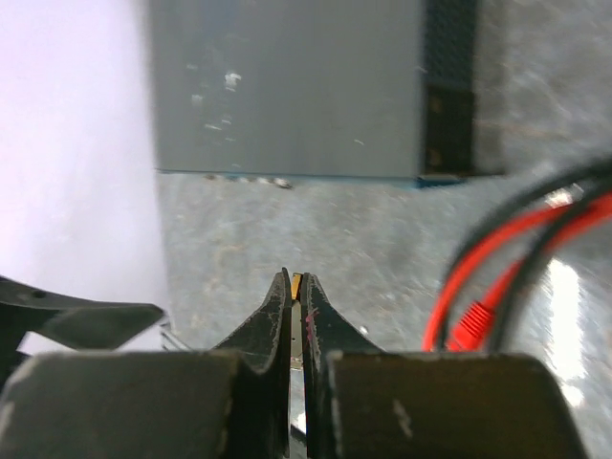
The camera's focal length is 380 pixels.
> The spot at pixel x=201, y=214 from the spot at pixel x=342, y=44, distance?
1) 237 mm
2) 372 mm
2) 372 mm
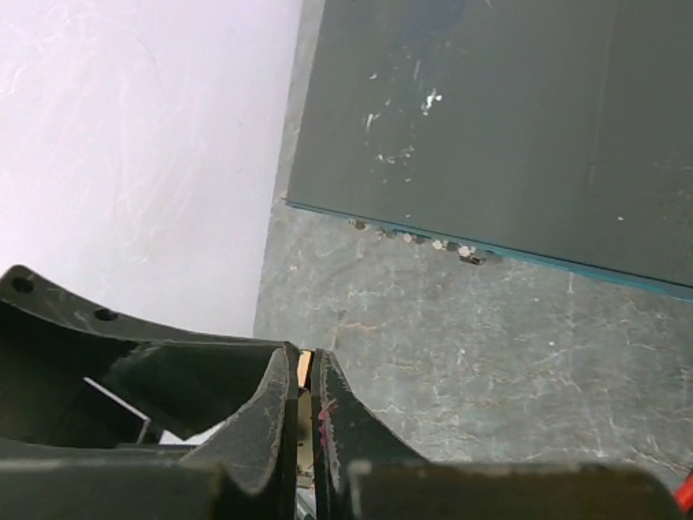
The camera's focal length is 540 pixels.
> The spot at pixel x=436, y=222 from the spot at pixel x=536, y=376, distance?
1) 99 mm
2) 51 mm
1) 99 mm
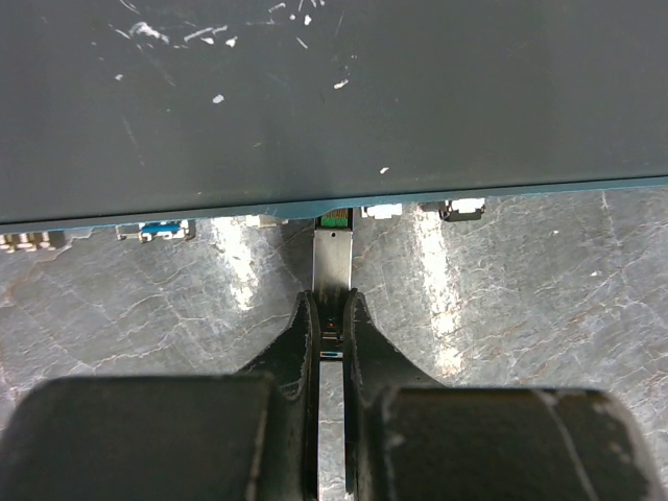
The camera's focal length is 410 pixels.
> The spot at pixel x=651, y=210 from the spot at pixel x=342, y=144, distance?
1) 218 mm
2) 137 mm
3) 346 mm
2) 137 mm
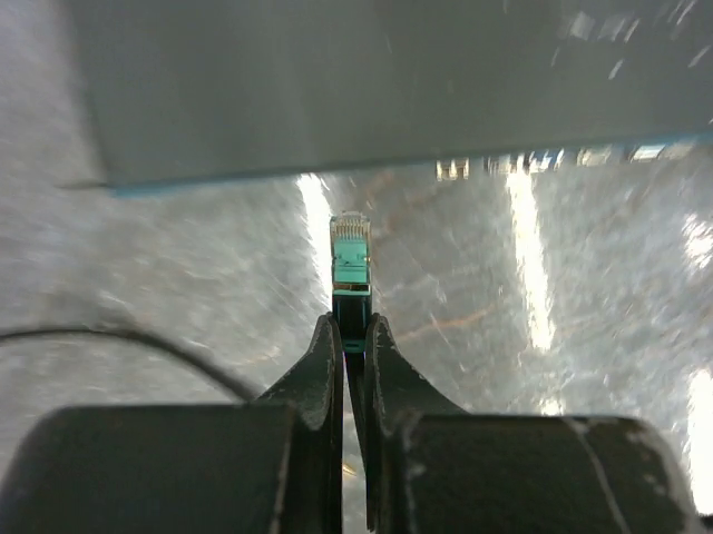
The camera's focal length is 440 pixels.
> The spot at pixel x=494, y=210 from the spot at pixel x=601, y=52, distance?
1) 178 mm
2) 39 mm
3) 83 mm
3) 83 mm
